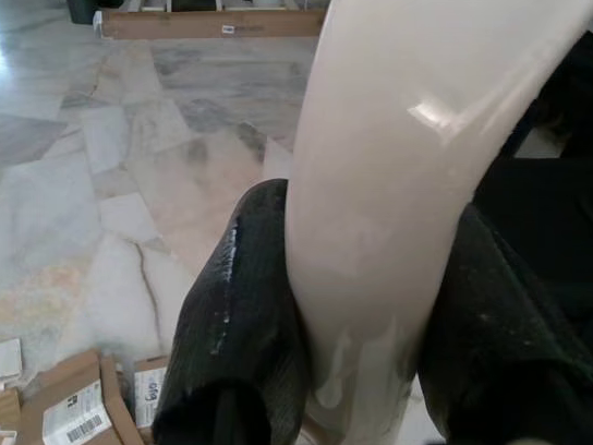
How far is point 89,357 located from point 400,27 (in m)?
0.85

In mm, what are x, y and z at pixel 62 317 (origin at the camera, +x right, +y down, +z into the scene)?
(-460, 187, 872)

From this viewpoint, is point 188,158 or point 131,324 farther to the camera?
point 188,158

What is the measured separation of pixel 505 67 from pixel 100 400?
76.6cm

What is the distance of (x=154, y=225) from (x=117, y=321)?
26.3cm

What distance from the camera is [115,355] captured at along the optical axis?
2.711 ft

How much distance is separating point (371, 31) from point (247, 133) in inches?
51.22

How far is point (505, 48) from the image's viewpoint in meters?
0.08

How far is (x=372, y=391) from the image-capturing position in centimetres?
7.3

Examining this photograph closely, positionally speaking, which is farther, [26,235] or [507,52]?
[26,235]

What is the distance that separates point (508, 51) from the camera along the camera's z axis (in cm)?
7.9

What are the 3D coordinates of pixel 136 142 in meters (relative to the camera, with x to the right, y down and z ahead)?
(-0.469, -0.236, 1.287)

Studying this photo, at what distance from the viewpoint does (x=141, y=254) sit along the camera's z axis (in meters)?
0.99

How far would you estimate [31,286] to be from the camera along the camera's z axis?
91.9 cm

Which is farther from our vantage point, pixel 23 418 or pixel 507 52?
pixel 23 418

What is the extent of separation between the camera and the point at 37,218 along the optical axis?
3.446 ft

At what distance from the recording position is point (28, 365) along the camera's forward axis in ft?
2.63

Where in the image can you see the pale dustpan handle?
(424,136)
